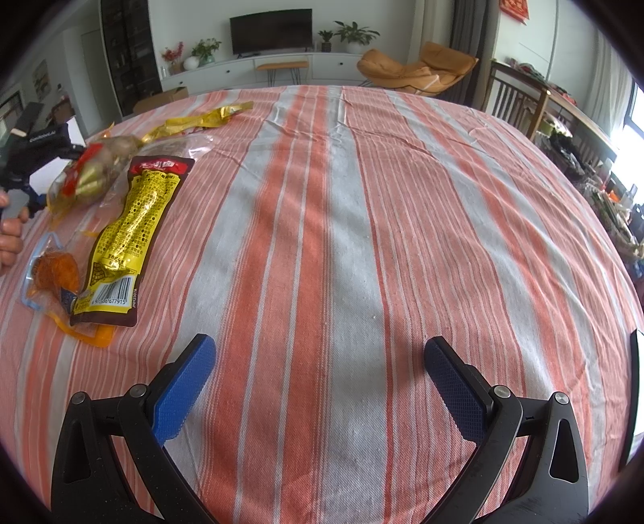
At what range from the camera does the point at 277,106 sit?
0.31 meters

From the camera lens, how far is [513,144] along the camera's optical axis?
0.29 meters

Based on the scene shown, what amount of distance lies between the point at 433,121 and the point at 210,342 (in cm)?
38.2

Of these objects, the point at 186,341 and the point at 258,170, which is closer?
the point at 186,341

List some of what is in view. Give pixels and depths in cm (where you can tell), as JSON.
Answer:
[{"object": "yellow-and-maroon packet", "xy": [133, 230], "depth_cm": 13.7}, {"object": "gold ribbon-like wrapper", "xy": [201, 119], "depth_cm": 26.1}, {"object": "striped tablecloth", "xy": [342, 226], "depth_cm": 15.8}, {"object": "orange snack pouch", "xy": [54, 274]}]

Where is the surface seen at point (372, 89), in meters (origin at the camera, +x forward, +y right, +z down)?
(0.388, 0.104, -0.344)

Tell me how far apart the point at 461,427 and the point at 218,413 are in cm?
10.0

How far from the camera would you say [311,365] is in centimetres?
10.7

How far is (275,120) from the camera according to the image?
0.27 meters

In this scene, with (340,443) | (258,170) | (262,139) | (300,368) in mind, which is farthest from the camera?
(262,139)

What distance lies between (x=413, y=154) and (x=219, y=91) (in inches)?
17.27

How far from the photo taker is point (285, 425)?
0.295 feet

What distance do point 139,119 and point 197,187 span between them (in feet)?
1.45

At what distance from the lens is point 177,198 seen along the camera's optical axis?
0.596ft

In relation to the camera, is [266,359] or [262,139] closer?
[266,359]

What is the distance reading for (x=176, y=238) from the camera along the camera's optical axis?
15.4 cm

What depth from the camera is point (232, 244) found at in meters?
0.15

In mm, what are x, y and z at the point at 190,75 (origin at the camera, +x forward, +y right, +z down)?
(1895, -1440, -2134)
